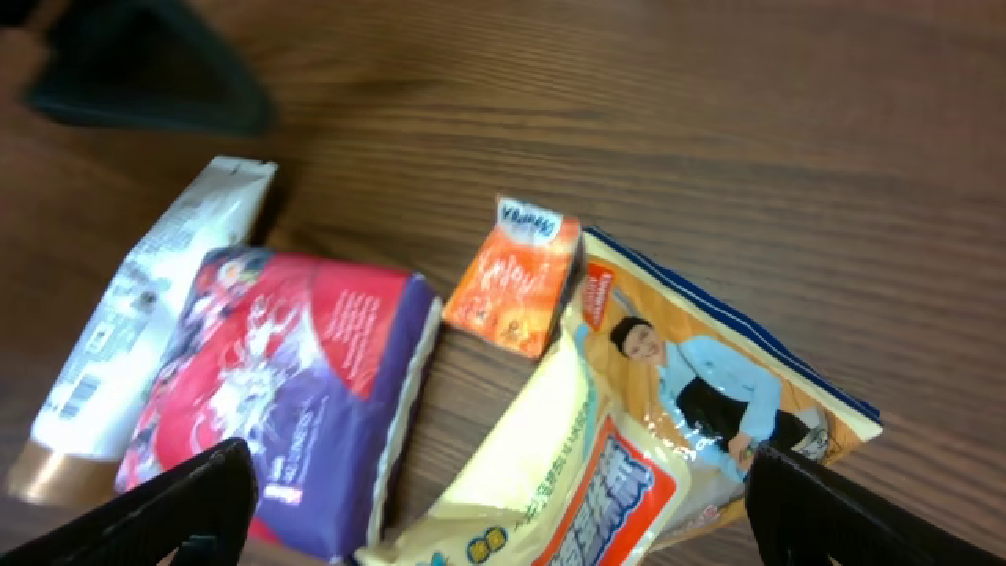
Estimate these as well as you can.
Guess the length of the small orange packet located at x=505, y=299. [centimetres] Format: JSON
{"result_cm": 7.0}

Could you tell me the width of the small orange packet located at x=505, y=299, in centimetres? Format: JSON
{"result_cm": 4.7}

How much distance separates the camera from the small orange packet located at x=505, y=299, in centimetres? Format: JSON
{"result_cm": 25.3}

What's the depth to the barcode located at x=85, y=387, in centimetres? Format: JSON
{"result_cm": 26.7}

